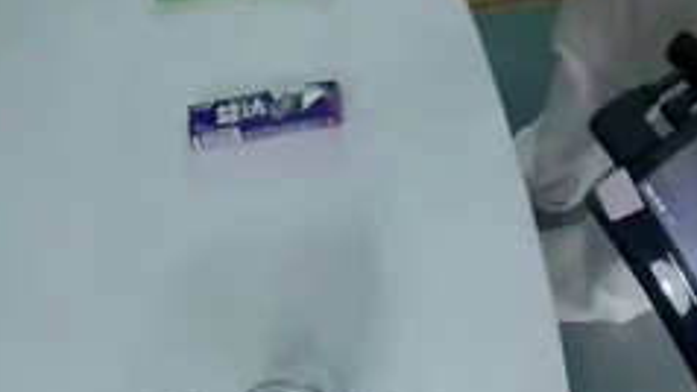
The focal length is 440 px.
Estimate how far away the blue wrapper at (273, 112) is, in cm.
21.4
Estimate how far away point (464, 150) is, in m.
0.20
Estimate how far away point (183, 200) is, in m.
0.21
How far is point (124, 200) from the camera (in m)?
0.22
